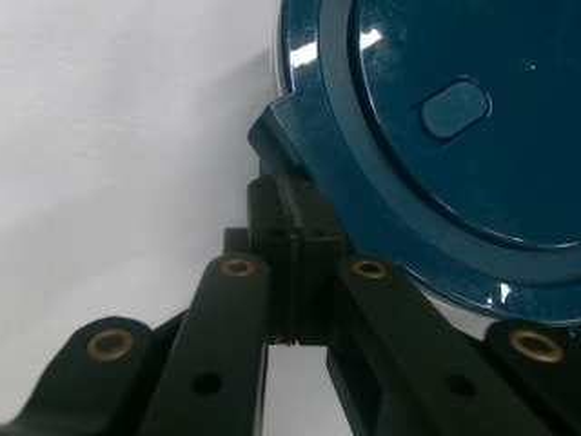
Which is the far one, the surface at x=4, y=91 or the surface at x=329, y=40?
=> The surface at x=4, y=91
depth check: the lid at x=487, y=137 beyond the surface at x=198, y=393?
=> Yes
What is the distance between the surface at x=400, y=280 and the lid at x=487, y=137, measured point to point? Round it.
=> 7 centimeters
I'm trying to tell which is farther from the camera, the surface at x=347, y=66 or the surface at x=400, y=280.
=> The surface at x=347, y=66
